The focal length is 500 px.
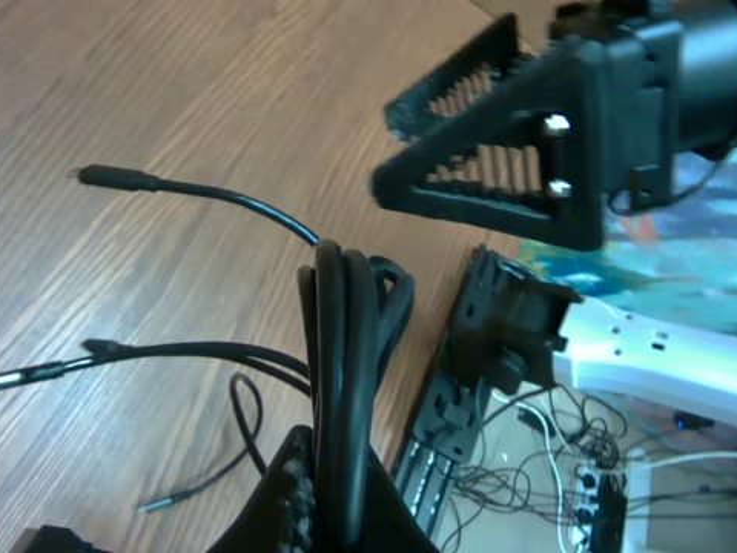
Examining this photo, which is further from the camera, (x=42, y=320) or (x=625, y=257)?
(x=625, y=257)

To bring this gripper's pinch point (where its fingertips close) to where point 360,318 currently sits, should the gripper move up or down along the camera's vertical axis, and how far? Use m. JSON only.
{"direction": "up", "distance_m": 0.026}

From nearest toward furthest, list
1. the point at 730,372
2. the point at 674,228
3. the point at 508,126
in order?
the point at 508,126 → the point at 730,372 → the point at 674,228

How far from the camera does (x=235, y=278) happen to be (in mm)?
496

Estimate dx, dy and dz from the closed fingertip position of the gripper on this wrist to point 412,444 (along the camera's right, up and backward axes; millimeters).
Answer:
(50, -132, -401)

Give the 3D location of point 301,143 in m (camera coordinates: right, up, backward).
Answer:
(-0.079, 0.155, -0.580)

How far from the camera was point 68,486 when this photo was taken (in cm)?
38.4

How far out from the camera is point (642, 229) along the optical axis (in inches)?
42.02

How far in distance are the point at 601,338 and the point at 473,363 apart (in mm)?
114

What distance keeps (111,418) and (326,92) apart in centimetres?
44.0

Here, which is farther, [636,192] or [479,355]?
[479,355]

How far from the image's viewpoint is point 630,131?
0.551 feet

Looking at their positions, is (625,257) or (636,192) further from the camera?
(625,257)

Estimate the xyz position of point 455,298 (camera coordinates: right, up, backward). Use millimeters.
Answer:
(100, -26, -593)

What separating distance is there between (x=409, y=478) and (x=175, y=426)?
22.5cm

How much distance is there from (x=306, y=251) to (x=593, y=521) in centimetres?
150.0

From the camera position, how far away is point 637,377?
37.6 cm

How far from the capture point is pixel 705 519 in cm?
168.5

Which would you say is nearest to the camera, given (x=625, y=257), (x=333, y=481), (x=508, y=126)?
(x=333, y=481)

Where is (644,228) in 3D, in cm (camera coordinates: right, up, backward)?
(56.6, 10.0, -106.2)

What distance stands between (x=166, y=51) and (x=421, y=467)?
0.526 meters

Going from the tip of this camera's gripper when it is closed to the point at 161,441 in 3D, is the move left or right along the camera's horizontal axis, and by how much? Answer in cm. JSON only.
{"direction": "left", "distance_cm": 17.3}

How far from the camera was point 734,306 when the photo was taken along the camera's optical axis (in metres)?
1.146

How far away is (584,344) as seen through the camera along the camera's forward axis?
0.391 meters

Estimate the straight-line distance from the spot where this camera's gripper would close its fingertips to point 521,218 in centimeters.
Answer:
11.4

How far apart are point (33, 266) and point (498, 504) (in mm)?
1420

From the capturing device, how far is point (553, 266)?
49.25 inches
